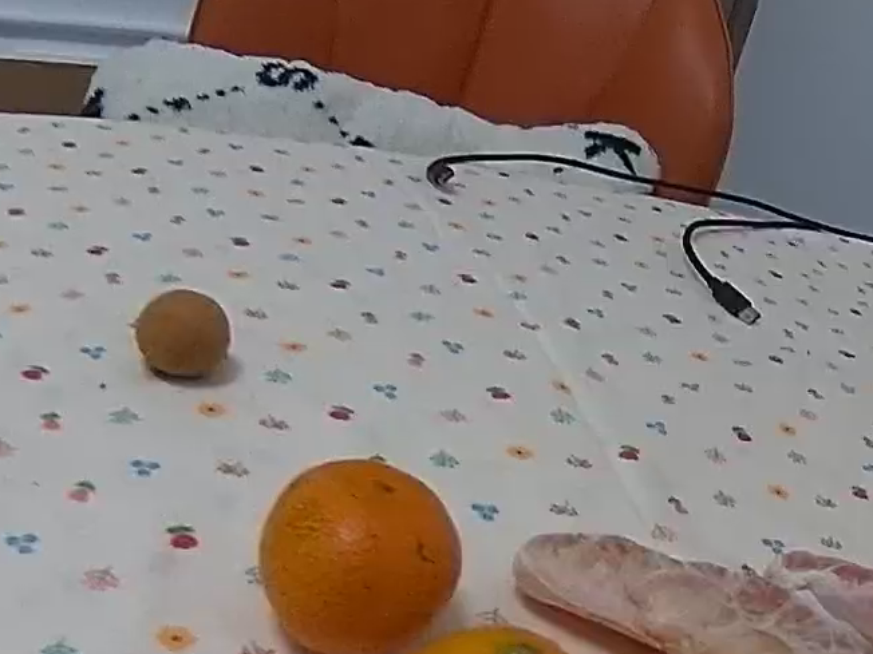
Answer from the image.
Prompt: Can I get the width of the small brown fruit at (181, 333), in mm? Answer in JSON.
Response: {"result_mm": 27}

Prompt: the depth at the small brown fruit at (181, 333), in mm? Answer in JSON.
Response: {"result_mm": 270}

